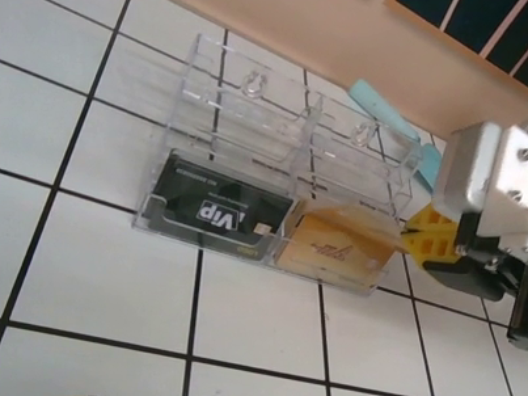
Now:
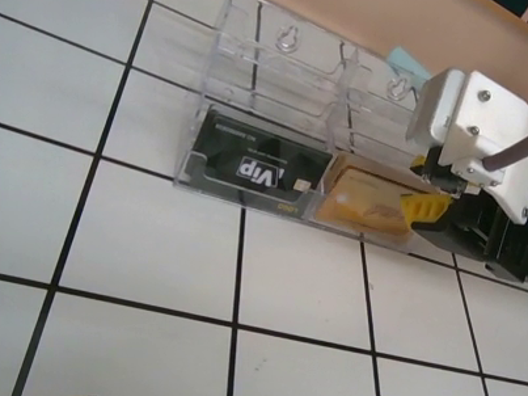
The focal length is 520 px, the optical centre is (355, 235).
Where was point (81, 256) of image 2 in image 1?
[34, 291]
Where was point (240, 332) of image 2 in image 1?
[194, 364]
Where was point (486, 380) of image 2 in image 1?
out of view
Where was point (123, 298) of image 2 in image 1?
[76, 332]
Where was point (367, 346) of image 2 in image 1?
[321, 377]
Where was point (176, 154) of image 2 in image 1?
[137, 192]
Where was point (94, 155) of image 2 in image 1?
[52, 187]
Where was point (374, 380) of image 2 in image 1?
out of view
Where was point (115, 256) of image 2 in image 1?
[70, 289]
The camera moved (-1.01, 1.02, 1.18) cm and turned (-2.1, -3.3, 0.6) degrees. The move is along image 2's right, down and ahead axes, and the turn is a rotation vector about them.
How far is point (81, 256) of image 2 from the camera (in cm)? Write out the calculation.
Same point in image 1: (34, 291)
Lens distortion: small
With the camera's turn undone = (34, 291) rotated by (2.1, 3.3, -0.6) degrees = (75, 273)
Disparity in y = 273 - 256 = 17 px
Pixels from centre = 273 - 235 = 38 px
Depth = (focal length · move down - pixels from centre · move ahead) / disparity = (520 · 1.02 - 38 · 1.18) / 17 = (530.4 - 44.84) / 17 = 485.56 / 17 = 28.6 cm
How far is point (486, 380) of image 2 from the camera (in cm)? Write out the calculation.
Same point in image 1: out of view, so can't triangulate
Depth by eye ≈ 39.9 cm
